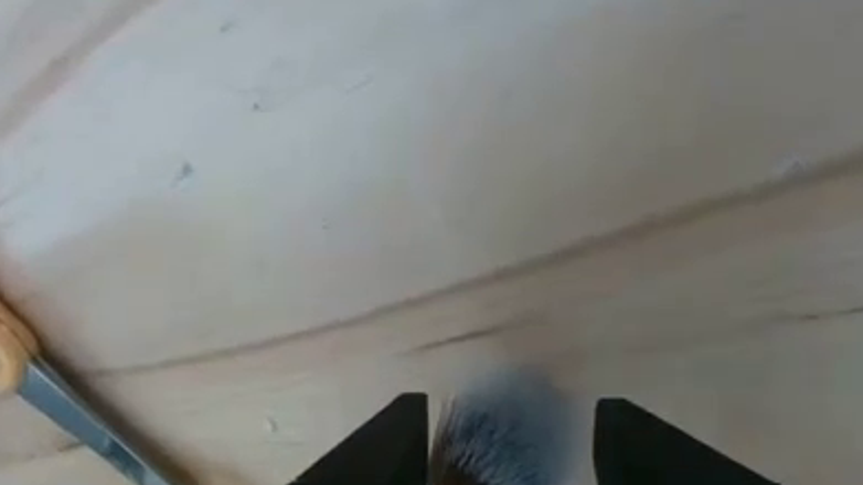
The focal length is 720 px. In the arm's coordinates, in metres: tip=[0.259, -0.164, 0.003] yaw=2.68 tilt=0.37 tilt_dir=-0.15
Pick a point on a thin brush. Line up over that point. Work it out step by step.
Thin brush: at (502, 433)
Spot straight below the gripper: (538, 377)
Offset right in the picture: about -0.005 m
Offset up in the picture: about -0.010 m
Picture right, in the arm's axes = (cos(yaw), sin(yaw)) = (cos(2.68), sin(2.68)) = (-0.895, 0.445)
Picture up, in the arm's axes = (-sin(yaw), cos(yaw)) = (-0.445, -0.895)
Move = offset right * picture right + offset up * picture up = -0.005 * (-0.895, 0.445) + (-0.010) * (-0.445, -0.895) = (0.009, 0.007) m
New position = tip + move = (0.259, -0.164) + (0.009, 0.007) = (0.268, -0.157) m
Length of the move = sqrt(0.009^2 + 0.007^2) = 0.011 m
Lined up before the move (within 0.02 m)? 0.011 < 0.02, so yes
